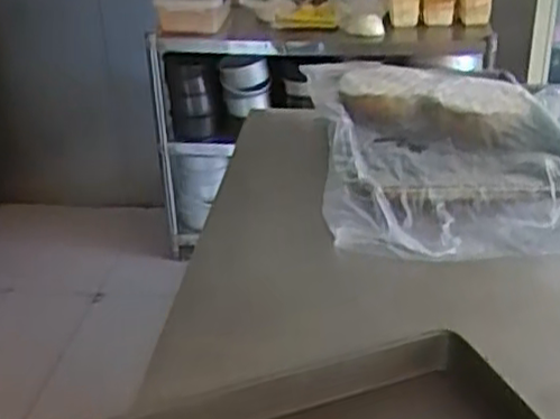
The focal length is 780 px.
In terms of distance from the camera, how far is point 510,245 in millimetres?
1215

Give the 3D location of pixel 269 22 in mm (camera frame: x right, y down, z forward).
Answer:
(-35, -645, 2704)

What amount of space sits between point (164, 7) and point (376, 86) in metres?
0.995

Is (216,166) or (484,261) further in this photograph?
(216,166)

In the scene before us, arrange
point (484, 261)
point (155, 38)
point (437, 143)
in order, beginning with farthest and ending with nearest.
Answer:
point (155, 38) → point (437, 143) → point (484, 261)

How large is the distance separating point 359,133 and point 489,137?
0.819ft

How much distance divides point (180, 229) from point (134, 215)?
0.302 metres

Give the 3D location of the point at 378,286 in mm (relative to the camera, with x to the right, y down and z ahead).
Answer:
(153, 119, 1215)

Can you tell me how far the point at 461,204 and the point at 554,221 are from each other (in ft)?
0.496

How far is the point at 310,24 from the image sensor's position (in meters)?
2.623

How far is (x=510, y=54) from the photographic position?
267.9 centimetres

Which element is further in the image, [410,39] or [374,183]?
[410,39]

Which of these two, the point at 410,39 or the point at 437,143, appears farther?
the point at 410,39

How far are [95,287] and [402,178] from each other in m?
1.482

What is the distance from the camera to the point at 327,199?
1375mm

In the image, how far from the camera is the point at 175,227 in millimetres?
2632

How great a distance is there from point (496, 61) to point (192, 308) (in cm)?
160.0

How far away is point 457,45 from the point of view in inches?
97.15

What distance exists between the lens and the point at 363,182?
1.320 metres

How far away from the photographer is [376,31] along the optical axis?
2.488m

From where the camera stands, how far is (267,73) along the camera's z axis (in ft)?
8.176

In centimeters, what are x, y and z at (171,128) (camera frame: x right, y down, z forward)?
(-39.3, -29.4, 283.7)

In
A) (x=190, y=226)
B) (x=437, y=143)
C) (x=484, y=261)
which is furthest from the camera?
(x=190, y=226)
